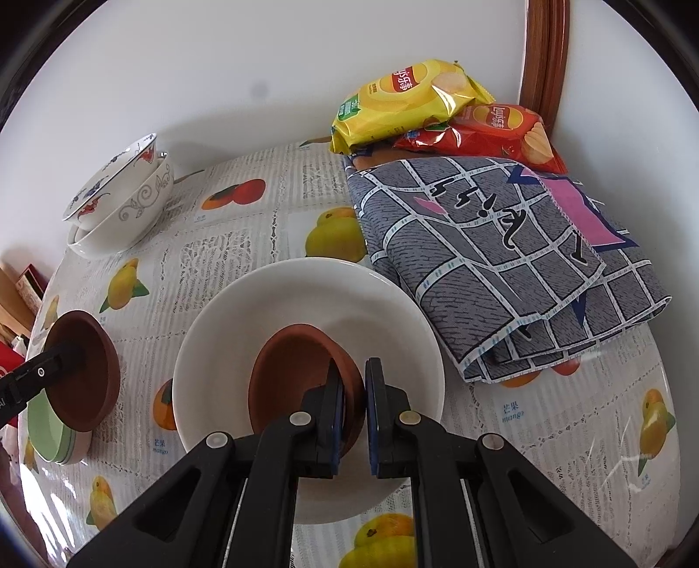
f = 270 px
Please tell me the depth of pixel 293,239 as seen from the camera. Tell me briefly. Maybe 22.3 cm.
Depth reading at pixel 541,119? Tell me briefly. Pixel 541,119 sits about 21.6 cm away.
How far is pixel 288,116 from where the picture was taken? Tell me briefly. Estimated at 32.7 cm.
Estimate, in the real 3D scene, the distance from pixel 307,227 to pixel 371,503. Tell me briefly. Approximately 20.9 cm.
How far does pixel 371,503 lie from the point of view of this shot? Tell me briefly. Around 7.4 cm.
